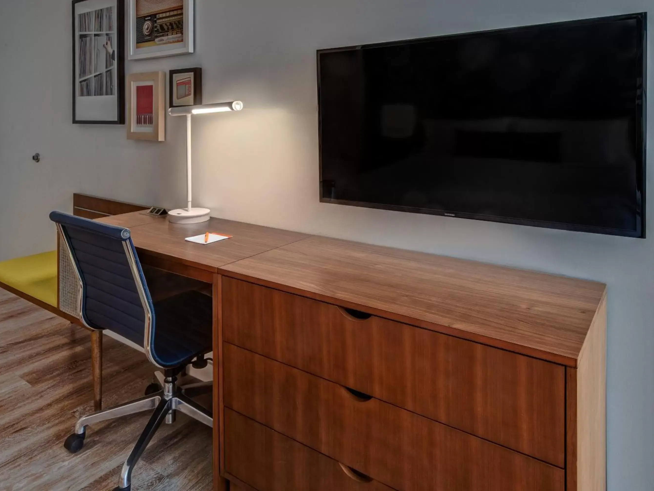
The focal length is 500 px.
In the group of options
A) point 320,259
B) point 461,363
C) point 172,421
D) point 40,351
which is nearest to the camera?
point 461,363

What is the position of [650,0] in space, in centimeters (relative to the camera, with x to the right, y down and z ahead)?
(81, -61, 126)

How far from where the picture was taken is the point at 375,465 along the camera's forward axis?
1.28 meters

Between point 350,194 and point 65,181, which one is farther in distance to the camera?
point 65,181

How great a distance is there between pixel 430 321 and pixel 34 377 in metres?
2.12

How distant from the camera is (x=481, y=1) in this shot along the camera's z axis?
1475 millimetres

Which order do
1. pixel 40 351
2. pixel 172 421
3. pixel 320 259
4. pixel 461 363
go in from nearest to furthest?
1. pixel 461 363
2. pixel 320 259
3. pixel 172 421
4. pixel 40 351

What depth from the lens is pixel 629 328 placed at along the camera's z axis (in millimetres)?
1381

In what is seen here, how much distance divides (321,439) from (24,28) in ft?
10.7

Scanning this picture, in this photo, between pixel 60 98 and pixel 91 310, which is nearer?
pixel 91 310

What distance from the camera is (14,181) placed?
3.43 metres

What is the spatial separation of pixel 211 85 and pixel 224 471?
1.56 m

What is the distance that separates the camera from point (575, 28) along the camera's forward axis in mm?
1227

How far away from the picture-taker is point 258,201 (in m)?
2.11

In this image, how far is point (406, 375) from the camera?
119 centimetres

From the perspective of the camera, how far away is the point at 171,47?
2.31m

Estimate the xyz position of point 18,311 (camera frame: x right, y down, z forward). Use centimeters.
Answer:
(-198, 42, 319)

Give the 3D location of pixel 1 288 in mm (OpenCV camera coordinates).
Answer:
(-2307, 304, 3525)

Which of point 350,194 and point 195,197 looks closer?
point 350,194

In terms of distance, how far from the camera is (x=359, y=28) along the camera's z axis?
1723 mm

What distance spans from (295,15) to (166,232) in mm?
968

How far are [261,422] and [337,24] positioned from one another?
136 cm

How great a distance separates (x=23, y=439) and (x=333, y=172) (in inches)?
61.9
